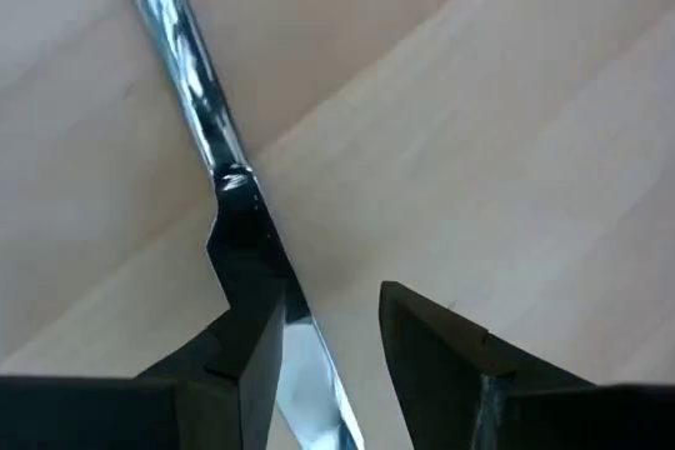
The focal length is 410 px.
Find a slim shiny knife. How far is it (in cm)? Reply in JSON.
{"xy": [311, 398], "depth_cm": 11.1}
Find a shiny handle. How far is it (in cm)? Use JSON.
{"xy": [170, 25], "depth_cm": 8.9}
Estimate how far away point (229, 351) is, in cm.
6.6
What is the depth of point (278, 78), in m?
0.096
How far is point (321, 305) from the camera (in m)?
0.106
